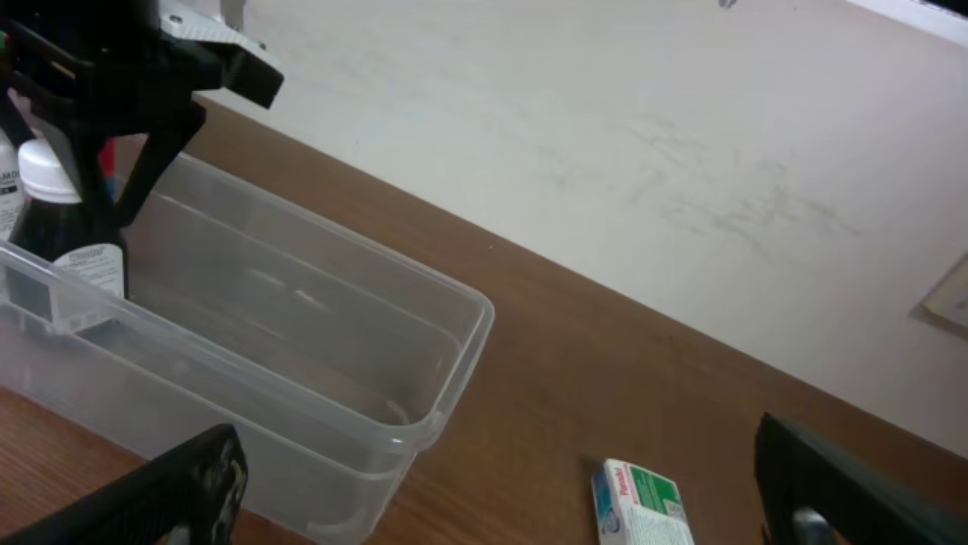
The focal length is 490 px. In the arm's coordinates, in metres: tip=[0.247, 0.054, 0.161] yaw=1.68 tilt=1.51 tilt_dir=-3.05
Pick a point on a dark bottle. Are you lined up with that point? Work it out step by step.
Dark bottle: at (76, 239)
Where the gripper would land if lowered straight down: below the picture
Gap right in the picture ≈ -0.179 m
Gap up in the picture ≈ 0.147 m
Picture right, in the arm's axes = (cos(yaw), sin(yaw)) = (cos(1.68), sin(1.68)) = (-0.109, 0.994)
Picture up, in the arm's axes = (-sin(yaw), cos(yaw)) = (-0.994, -0.109)
Move = gap right · picture right + gap up · picture up = -0.179 · (-0.109, 0.994) + 0.147 · (-0.994, -0.109) = (-0.127, -0.194) m
New position = tip + move = (0.247, 0.054) + (-0.127, -0.194) = (0.120, -0.140) m
Distance to move = √((-0.127)² + (-0.194)²) = 0.232 m
Lined up (within 0.02 m)? 0.232 ≥ 0.02, so no
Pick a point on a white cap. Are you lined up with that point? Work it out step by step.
White cap: at (49, 186)
Where the gripper would land if lowered straight down: below the picture
Gap right in the picture ≈ -0.188 m
Gap up in the picture ≈ 0.145 m
Picture right, in the arm's axes = (cos(yaw), sin(yaw)) = (cos(1.68), sin(1.68)) = (-0.109, 0.994)
Picture up, in the arm's axes = (-sin(yaw), cos(yaw)) = (-0.994, -0.109)
Move = gap right · picture right + gap up · picture up = -0.188 · (-0.109, 0.994) + 0.145 · (-0.994, -0.109) = (-0.124, -0.203) m
New position = tip + move = (0.247, 0.054) + (-0.124, -0.203) = (0.123, -0.149) m
Distance to move = √((-0.124)² + (-0.203)²) = 0.238 m
Lined up (within 0.02 m)? 0.238 ≥ 0.02, so no
